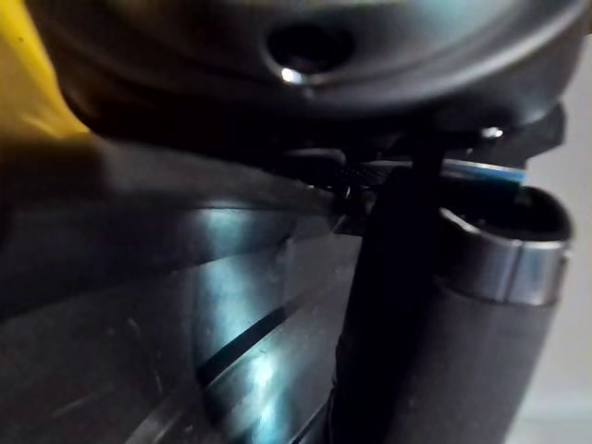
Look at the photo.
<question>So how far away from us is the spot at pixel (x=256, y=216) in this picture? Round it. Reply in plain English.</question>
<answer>The z-distance from the camera to the spot at pixel (x=256, y=216) is 0.08 metres.</answer>
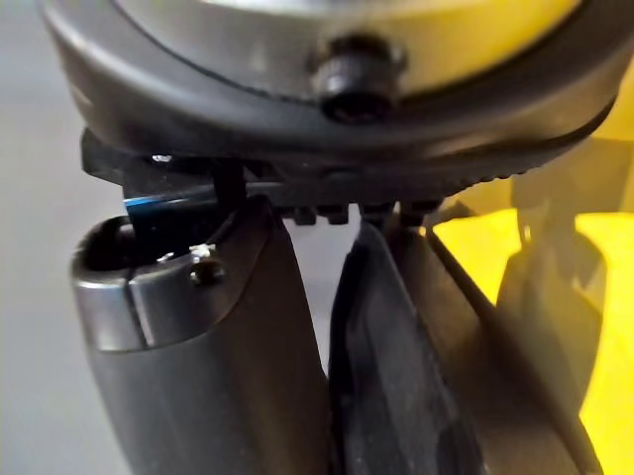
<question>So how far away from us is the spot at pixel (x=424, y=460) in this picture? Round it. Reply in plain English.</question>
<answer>The z-distance from the camera to the spot at pixel (x=424, y=460) is 0.07 metres.</answer>
